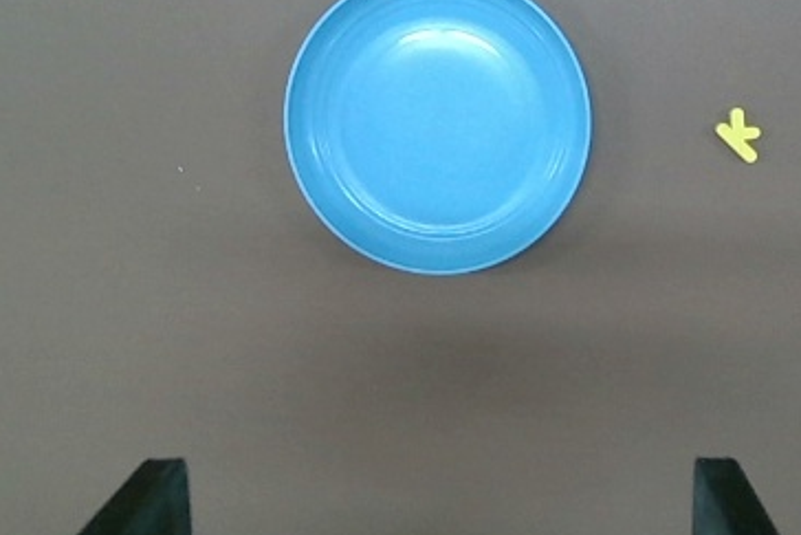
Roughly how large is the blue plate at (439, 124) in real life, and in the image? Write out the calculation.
Actual span ≈ 19.8 cm
Edges: (328, 12), (546, 230)
Span in the image = √((546 − 328)² + (230 − 12)²) = 308 px
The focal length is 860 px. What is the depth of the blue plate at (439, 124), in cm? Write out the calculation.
Distance = focal length × actual span / span in the image = 860 × 19.8 / 308 = 55.3 cm
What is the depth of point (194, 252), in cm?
59.1
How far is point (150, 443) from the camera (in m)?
0.611
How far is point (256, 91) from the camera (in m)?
0.574
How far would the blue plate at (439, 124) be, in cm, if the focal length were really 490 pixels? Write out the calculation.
Distance = focal length × actual span / span in the image = 490 × 19.8 / 308 = 31.5 cm
